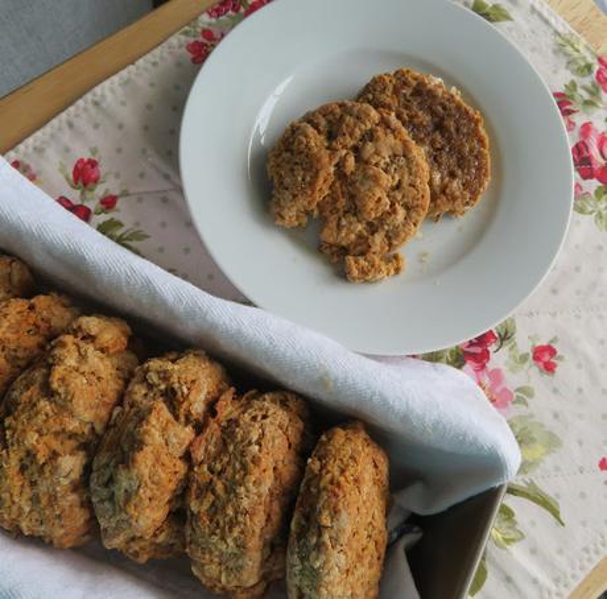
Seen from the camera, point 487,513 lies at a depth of 34.6 centimetres.
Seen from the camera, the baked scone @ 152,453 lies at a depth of 32.3 centimetres.
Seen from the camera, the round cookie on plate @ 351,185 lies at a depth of 42.5 centimetres.
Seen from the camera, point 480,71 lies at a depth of 46.2 centimetres.
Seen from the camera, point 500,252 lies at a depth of 44.5 centimetres.
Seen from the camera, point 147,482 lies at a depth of 32.2 centimetres.
